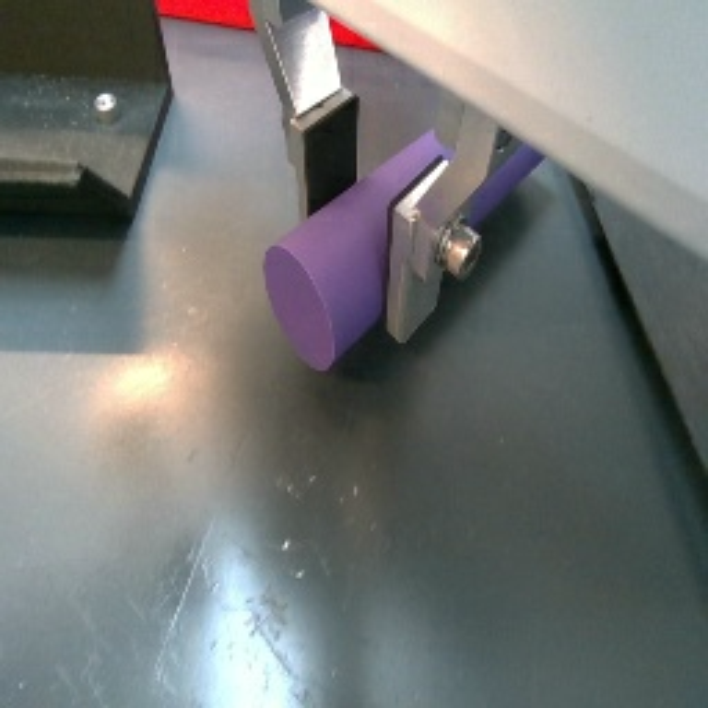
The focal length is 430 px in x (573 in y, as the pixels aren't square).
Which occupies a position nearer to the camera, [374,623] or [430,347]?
[374,623]

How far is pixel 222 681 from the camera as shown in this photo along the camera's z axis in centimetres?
10.9

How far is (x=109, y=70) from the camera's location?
0.712ft

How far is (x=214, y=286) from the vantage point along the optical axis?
17.0 cm

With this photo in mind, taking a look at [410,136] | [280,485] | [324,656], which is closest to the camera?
[324,656]

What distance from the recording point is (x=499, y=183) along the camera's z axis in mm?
177

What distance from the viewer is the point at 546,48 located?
60 millimetres

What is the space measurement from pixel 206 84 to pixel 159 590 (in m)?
0.201

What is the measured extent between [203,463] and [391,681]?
0.073 metres

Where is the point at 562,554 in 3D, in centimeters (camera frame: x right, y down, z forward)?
(6.5, 4.5, 12.9)

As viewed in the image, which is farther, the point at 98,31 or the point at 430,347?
the point at 98,31

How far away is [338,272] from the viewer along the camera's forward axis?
5.16 inches

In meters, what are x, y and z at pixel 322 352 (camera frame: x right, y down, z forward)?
(-0.008, 0.000, 0.142)

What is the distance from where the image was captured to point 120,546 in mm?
123

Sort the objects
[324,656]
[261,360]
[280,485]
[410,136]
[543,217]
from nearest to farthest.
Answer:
[324,656] < [280,485] < [261,360] < [543,217] < [410,136]

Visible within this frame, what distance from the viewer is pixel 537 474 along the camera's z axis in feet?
0.462

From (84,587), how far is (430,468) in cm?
10.3

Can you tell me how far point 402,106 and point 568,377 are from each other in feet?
0.472

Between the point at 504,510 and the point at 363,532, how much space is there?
45 mm

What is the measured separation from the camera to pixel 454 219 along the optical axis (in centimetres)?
11.4

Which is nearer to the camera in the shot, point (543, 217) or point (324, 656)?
point (324, 656)

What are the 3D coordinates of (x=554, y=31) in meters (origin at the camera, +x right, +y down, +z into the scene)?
(0.029, -0.034, 0.059)

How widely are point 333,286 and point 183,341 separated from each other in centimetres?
6.2
